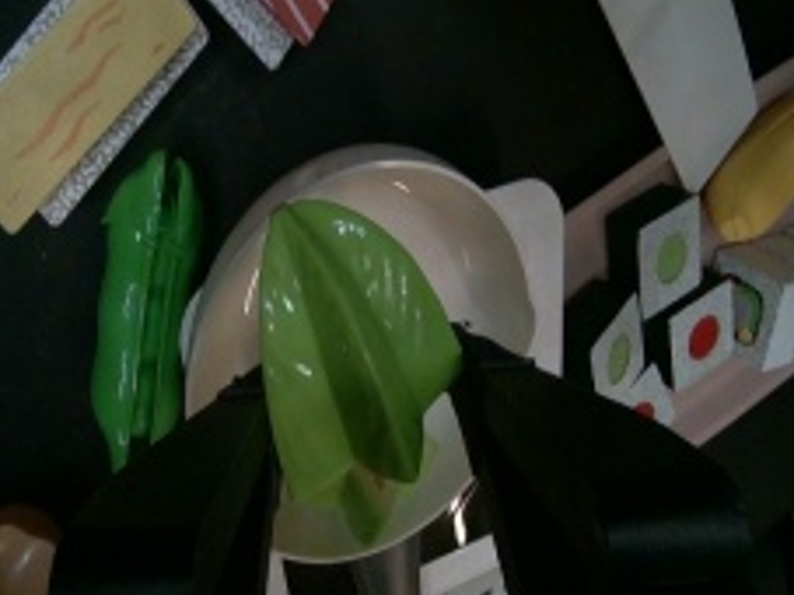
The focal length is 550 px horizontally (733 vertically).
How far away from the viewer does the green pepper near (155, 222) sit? 18.0 centimetres.
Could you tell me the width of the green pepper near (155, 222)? 2.8 centimetres.
